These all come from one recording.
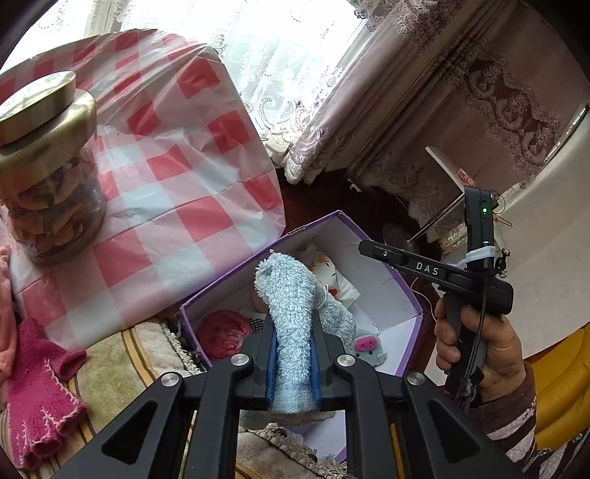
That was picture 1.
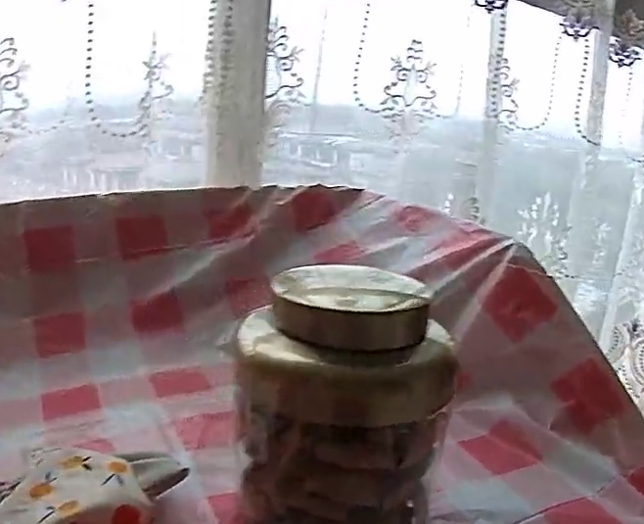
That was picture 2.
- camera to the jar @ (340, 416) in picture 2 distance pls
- About 31 cm.
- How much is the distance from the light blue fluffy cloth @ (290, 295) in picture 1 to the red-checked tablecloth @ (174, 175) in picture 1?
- About 27 cm.
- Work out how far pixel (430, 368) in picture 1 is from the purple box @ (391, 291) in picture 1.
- About 98 cm.
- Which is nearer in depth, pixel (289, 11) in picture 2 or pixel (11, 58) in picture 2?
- Pixel (11, 58) in picture 2.
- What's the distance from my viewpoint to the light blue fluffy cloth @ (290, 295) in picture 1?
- About 10 cm.
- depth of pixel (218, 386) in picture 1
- About 6 cm.
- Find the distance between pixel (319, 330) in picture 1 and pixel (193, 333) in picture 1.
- About 14 cm.
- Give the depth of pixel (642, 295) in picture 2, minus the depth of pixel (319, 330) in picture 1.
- 117 cm.
